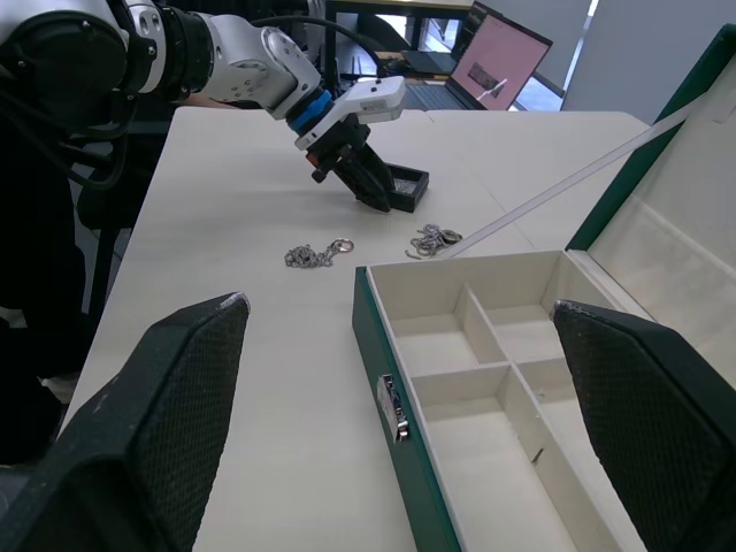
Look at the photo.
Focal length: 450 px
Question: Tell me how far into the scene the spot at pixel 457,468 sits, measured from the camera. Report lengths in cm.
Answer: It's 25.7 cm away.

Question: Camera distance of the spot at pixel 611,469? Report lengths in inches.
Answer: It's 3.2 in away.

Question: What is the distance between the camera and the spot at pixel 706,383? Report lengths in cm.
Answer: The depth is 6.5 cm.

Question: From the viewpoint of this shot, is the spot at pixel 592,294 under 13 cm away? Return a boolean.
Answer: false

